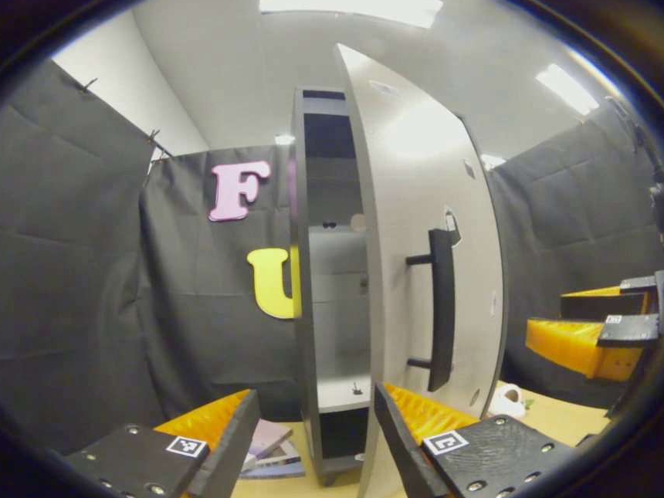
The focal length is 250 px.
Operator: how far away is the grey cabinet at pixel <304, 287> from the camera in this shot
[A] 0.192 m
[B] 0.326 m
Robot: [B] 0.326 m
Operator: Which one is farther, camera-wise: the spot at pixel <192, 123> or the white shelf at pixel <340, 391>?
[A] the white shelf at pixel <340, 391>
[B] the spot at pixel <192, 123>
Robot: [B] the spot at pixel <192, 123>
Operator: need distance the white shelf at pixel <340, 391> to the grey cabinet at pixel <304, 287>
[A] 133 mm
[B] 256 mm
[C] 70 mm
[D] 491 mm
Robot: [B] 256 mm
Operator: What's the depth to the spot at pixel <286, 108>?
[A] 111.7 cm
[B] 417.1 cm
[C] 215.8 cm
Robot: [C] 215.8 cm
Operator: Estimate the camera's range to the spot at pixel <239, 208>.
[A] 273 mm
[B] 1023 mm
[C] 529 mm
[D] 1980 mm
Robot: [B] 1023 mm
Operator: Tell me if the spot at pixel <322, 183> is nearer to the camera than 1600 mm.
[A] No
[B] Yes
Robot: [B] Yes
